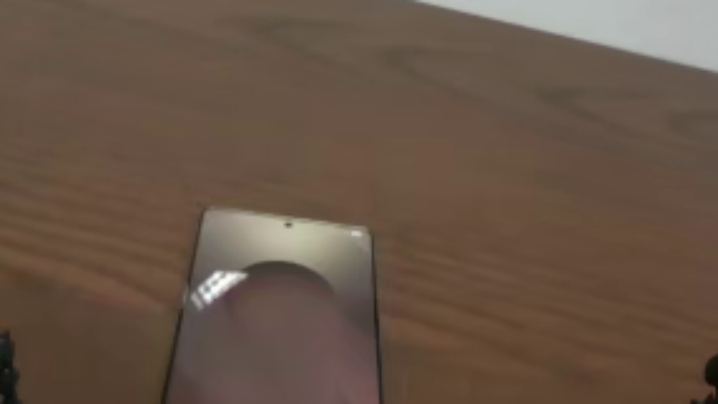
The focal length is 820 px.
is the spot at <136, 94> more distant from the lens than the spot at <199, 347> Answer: Yes.
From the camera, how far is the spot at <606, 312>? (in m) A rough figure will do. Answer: 0.38 metres.
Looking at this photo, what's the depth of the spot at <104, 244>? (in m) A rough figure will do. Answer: 0.34 metres.
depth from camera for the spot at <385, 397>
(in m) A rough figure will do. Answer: 0.31 metres.
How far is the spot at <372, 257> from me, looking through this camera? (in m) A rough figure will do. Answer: 0.37 metres.
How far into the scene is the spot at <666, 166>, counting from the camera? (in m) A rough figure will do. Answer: 0.50 metres.
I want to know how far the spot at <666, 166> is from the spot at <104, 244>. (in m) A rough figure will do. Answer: 0.34 metres.
